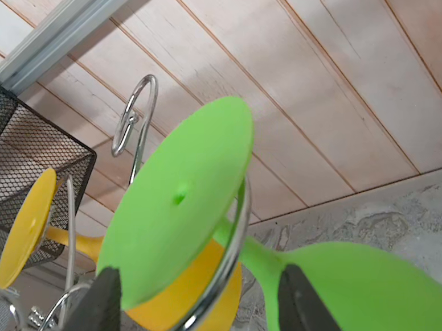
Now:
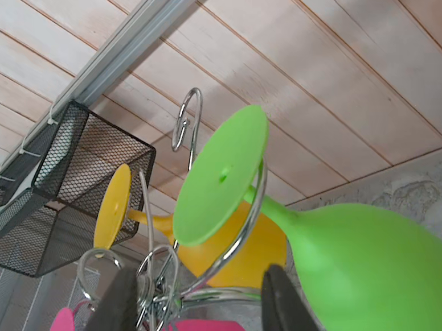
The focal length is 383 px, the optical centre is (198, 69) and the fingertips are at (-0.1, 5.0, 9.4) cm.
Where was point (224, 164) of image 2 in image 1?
[181, 180]
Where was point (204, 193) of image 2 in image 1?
[157, 217]
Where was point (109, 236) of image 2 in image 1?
[18, 261]
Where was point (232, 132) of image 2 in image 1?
[194, 134]
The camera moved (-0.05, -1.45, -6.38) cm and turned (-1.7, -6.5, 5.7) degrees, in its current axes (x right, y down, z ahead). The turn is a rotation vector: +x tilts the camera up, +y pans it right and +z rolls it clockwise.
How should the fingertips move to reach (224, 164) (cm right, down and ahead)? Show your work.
Same point in image 1: (181, 180)
Lens distortion: small
Without the rotation = (181, 180) rotated by (1.7, 6.5, -5.7) degrees = (235, 167)
Disparity in x = 235 - 224 = 11 px
Pixels from centre = 235 - 198 = 37 px
Depth = (focal length × move right - pixels from centre × move ahead) / disparity = (383 × (-0.05) - 37 × (-6.38)) / 11 = (-19.15 - (-236.06)) / 11 = 216.91 / 11 = 19.7 cm
Right of the camera ≈ 1.3 cm
Down from the camera ≈ 4.6 cm
From the fingertips = (right, down, depth) - fingertips = (1.3, 4.6, 19.7) - (-0.1, 5.0, 9.4) = (1.4, -0.4, 10.3) cm
Between the fingers? no
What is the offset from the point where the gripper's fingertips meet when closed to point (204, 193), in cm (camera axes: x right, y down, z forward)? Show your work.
Same point in image 1: (157, 217)
Lens distortion: small, but non-square pixels can throw off triangulation
Estimated depth ≈ 19.4 cm
Right of the camera ≈ 0.3 cm
Down from the camera ≈ 5.9 cm
From the fingertips = (right, down, depth) - fingertips = (0.3, 5.9, 19.4) - (-0.1, 5.0, 9.4) = (0.4, 0.9, 10.0) cm
Between the fingers? no
